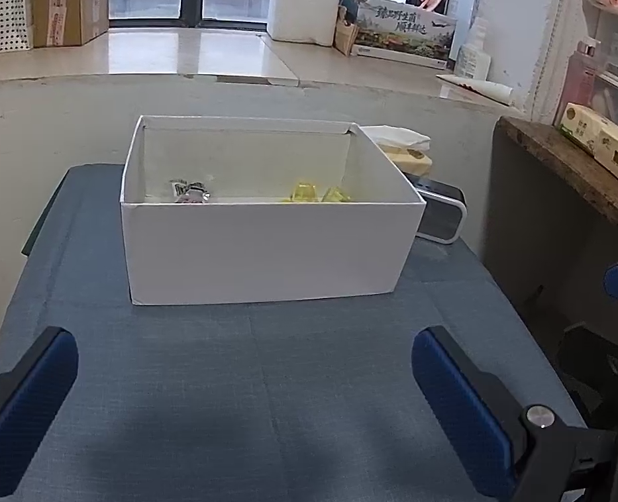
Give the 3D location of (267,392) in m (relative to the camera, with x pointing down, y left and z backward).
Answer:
(0.121, 0.033, -0.333)

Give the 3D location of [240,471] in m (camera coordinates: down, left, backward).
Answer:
(0.167, 0.045, -0.271)

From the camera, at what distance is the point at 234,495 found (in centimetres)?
25.5

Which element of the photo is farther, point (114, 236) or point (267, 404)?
point (114, 236)

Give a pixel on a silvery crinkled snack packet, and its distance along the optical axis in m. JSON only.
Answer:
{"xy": [189, 192], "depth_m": 0.484}

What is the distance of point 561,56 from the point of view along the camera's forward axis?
2.425 feet

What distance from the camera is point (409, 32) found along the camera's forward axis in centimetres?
93.1

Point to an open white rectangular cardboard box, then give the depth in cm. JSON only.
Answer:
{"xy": [265, 250], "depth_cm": 36.6}

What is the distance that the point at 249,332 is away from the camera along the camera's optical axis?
1.247 feet

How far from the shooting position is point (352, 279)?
0.424 m

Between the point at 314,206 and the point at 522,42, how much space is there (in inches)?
31.31

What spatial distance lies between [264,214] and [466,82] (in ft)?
2.558

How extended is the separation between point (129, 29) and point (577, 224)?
149.4 cm

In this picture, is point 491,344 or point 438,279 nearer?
point 491,344

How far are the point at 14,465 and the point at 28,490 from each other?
0.776ft

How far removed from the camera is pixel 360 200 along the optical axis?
531 millimetres

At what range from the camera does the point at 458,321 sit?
442 mm

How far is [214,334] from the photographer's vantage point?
36.9cm

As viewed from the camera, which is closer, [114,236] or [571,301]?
[114,236]
